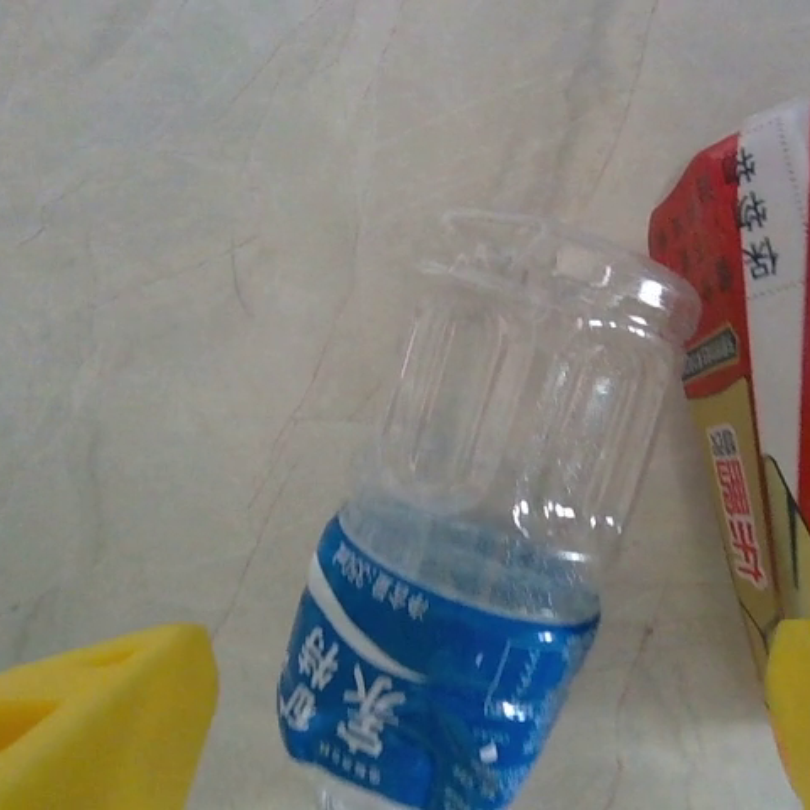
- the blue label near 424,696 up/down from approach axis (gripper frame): down 0.03 m
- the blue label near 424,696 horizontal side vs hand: left
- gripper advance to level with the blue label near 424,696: 0.02 m
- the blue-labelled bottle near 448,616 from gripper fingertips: 0.03 m
